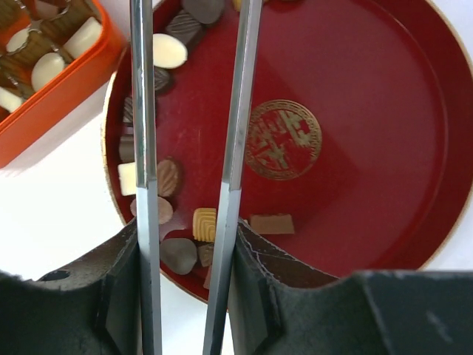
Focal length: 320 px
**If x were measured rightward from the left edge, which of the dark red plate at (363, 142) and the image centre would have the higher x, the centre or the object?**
the object

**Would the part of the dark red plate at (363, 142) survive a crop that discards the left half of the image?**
yes

